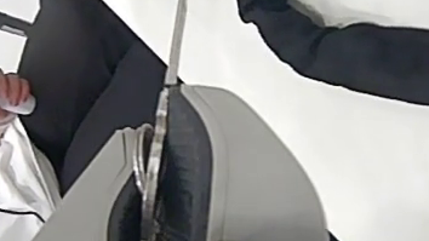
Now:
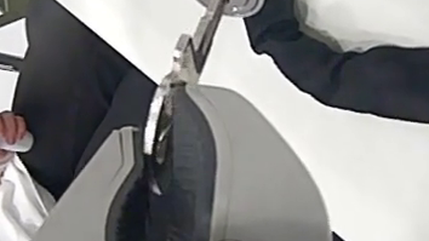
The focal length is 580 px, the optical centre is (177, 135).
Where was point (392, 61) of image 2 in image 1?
[367, 37]
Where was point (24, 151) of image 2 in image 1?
[26, 114]
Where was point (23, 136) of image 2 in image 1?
[26, 98]
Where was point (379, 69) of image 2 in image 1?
[355, 45]
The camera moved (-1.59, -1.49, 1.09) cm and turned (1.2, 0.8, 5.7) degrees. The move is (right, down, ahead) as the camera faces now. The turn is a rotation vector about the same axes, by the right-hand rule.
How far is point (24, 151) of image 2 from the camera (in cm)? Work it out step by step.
In image 1: (26, 114)
Lens distortion: small
With the camera's turn undone = (26, 114) rotated by (-1.2, -0.8, -5.7) degrees = (17, 142)
Parallax in y = 142 - 151 = -9 px, too small to triangulate
Depth by eye ~ 88.5 cm
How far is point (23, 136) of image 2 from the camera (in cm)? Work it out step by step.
In image 1: (26, 98)
Lens distortion: small
With the camera's turn undone = (26, 98) rotated by (-1.2, -0.8, -5.7) degrees = (15, 126)
Parallax in y = 126 - 136 = -10 px
Pixels from centre = 126 - 135 = -9 px
Depth = (focal length * move down - pixels from centre * move ahead) / parallax = (580 * (-1.49) - (-9) * 1.09) / (-10) = (-864.2 - (-9.81)) / (-10) = -854.39 / (-10) = 85.4 cm
